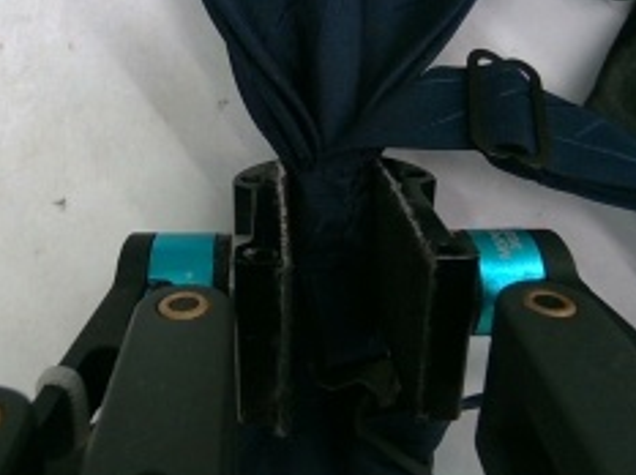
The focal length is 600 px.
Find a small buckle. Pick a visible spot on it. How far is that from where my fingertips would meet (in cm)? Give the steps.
Where the fingertips would meet: at (314, 221), depth ≈ 11.2 cm
Small buckle: at (506, 129), depth ≈ 8.0 cm
Ahead = object depth - fingertip depth = 8.0 - 11.2 = -3.2 cm
Right of the fingertips ≈ 2.3 cm
Down from the fingertips ≈ -1.4 cm
Distance = √(ahead² + right² + down²) = √((-3.2)² + 2.3² + (-1.4)²) = 4.2 cm
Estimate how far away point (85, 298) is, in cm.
11.7
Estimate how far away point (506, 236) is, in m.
0.08
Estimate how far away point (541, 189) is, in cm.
11.2
